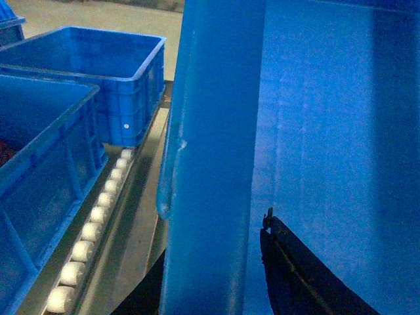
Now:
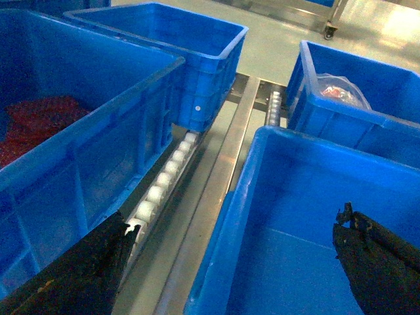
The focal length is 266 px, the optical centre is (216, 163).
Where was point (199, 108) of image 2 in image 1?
[127, 126]
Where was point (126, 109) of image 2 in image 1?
[45, 149]
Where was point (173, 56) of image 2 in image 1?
[88, 86]
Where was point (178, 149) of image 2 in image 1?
[116, 167]
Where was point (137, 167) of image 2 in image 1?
[74, 193]
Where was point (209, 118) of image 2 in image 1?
[140, 132]
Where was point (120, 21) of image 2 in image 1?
[35, 52]
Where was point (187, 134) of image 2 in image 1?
[122, 150]
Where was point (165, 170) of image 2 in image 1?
[104, 190]
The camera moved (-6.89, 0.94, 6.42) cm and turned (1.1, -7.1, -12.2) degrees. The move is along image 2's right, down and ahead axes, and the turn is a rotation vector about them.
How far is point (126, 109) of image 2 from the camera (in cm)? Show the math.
Match in image 1: (45, 149)
Lens distortion: small
Without the rotation = (45, 149) rotated by (-1.1, 7.1, 12.2) degrees = (94, 125)
Disparity in x = 94 - 126 = -32 px
Pixels from centre = 94 - 216 = -122 px
Depth = (focal length * move right - pixels from centre * move ahead) / disparity = (266 * (-6.89) - (-122) * 6.42) / (-32) = (-1832.74 - (-783.24)) / (-32) = -1049.5 / (-32) = 32.8 cm
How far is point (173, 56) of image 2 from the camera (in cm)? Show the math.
Match in image 1: (88, 86)
Lens distortion: small
Without the rotation = (88, 86) rotated by (-1.1, 7.1, 12.2) degrees = (144, 74)
Disparity in x = 144 - 173 = -29 px
Pixels from centre = 144 - 216 = -72 px
Depth = (focal length * move right - pixels from centre * move ahead) / disparity = (266 * (-6.89) - (-72) * 6.42) / (-29) = (-1832.74 - (-462.24)) / (-29) = -1370.5 / (-29) = 47.3 cm
